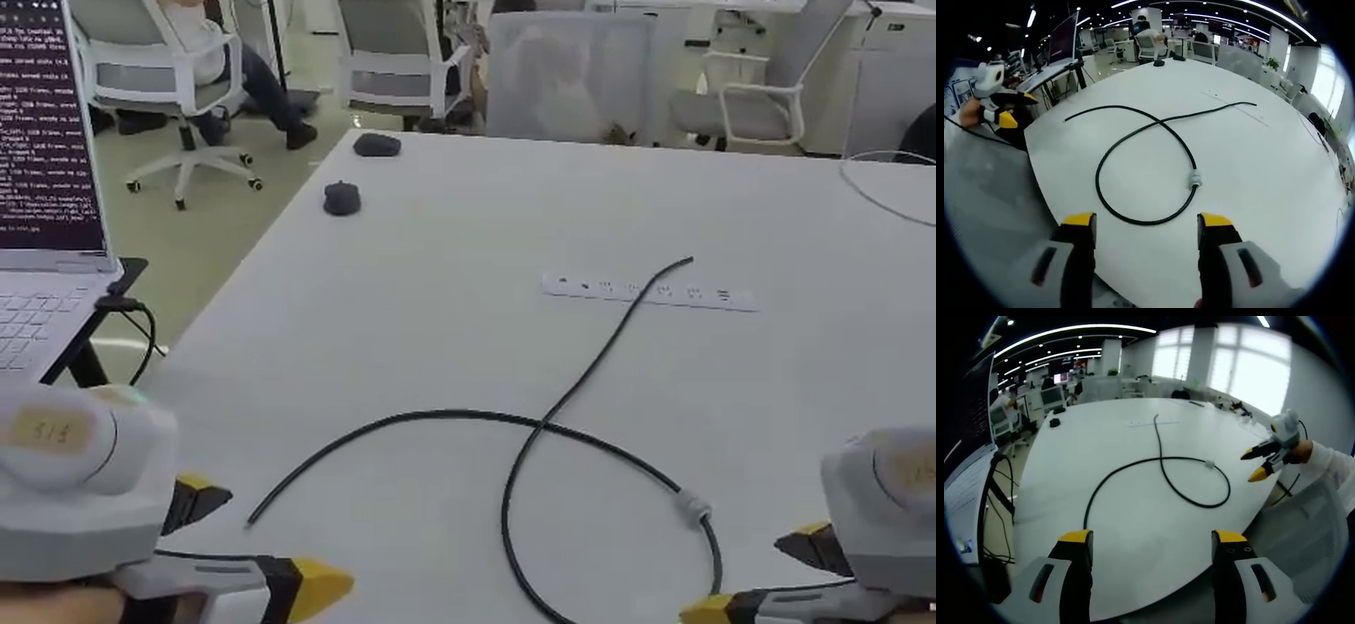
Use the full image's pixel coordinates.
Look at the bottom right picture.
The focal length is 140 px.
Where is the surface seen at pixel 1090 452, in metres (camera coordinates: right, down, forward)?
(-0.199, -0.060, 0.411)

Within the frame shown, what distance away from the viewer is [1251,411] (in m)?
1.76

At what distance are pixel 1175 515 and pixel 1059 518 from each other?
24.8 centimetres

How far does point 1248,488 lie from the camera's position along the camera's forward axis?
0.36 meters

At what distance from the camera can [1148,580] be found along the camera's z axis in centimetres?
16.8

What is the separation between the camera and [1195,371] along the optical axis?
243.4cm

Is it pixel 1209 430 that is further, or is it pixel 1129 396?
pixel 1129 396

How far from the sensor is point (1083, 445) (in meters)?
0.43

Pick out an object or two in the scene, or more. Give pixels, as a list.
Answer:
- cable gland (1209, 464)

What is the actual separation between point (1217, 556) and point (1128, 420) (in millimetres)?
667

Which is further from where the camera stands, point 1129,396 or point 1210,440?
point 1129,396

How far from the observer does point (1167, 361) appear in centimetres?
292.7

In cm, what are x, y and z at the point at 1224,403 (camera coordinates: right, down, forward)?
(87.4, -81.3, 131.3)

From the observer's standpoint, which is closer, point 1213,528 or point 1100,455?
point 1213,528

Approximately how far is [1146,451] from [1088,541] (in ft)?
1.26

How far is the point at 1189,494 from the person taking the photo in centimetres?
32.2

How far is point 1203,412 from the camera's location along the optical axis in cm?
100.1

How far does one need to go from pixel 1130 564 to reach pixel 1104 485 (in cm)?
19.2
